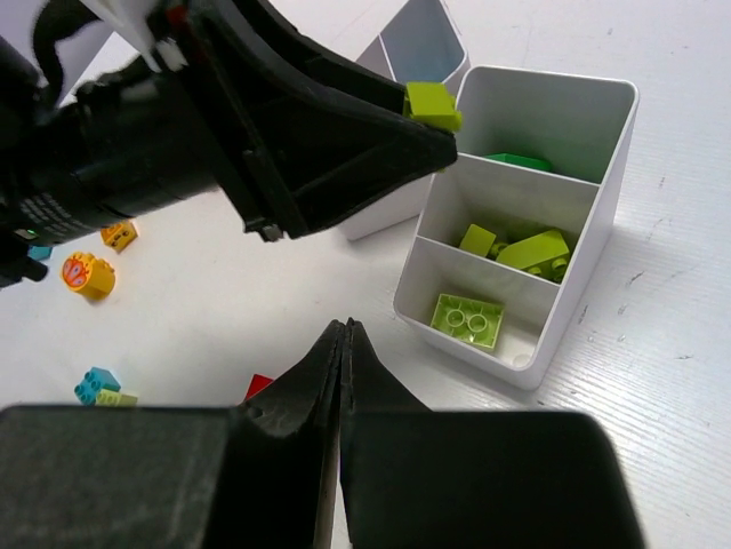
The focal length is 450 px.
### From the viewpoint of this shot, is the point at (652,389) under 10 cm away? True or false?
False

### From the viewpoint of this shot, is the point at (567,311) under 53 cm away? True or false?
True

### From the viewpoint of this shot, is the point at (685,415) under 10 cm away? True or false?
False

